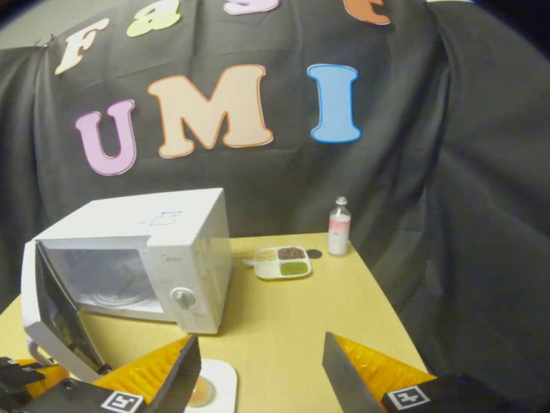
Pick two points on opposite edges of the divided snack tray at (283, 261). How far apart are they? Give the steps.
Real size ~ 16.1 cm
Edge pixels: (253, 264), (310, 261)
Size in the image = sqrt((310 - 253)**2 + (264 - 261)**2) = 57 px
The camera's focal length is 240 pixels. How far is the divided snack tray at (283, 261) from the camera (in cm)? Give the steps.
Distance from the camera = focal length * real size / size in the image = 240 * 16.1 / 57 = 67.8 cm
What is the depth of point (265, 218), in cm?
78.9
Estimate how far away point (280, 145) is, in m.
0.670
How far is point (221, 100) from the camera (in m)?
0.598
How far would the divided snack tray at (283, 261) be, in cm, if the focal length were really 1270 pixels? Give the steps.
Distance from the camera = focal length * real size / size in the image = 1270 * 16.1 / 57 = 358.7 cm
